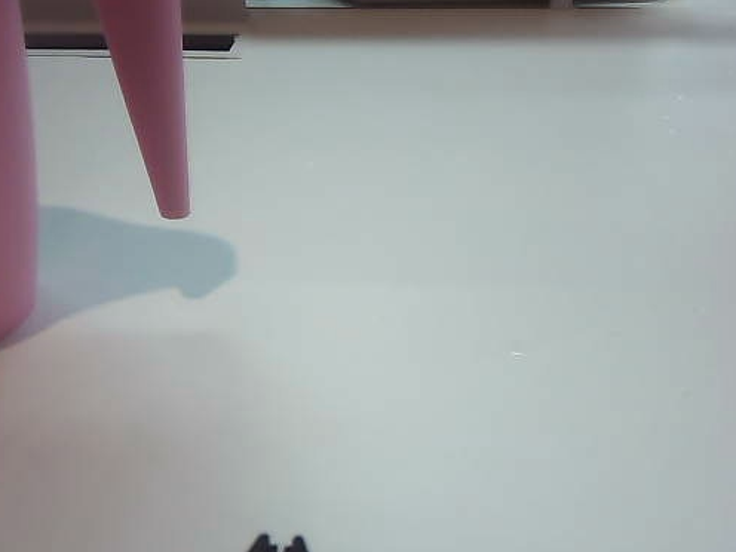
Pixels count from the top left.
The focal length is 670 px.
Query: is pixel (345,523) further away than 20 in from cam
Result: No
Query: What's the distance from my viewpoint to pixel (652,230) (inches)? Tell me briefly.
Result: In this image, the depth of pixel (652,230) is roughly 15.1 in.
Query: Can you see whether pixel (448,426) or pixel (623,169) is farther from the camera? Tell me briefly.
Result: Between pixel (448,426) and pixel (623,169), the object deeper in the scene is pixel (623,169).
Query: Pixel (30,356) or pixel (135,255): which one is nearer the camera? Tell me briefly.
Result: Between pixel (30,356) and pixel (135,255), the one that comes first in depth is pixel (30,356).
